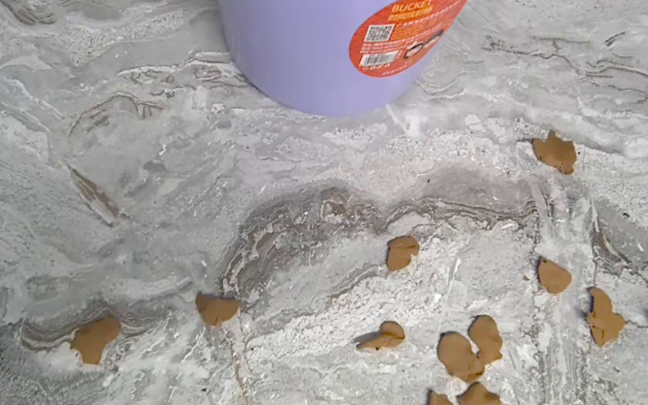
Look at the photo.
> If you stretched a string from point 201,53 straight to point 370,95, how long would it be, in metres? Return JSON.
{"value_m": 0.133}
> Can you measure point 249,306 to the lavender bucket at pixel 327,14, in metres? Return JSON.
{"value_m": 0.165}
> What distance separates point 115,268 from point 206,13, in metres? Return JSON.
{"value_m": 0.197}
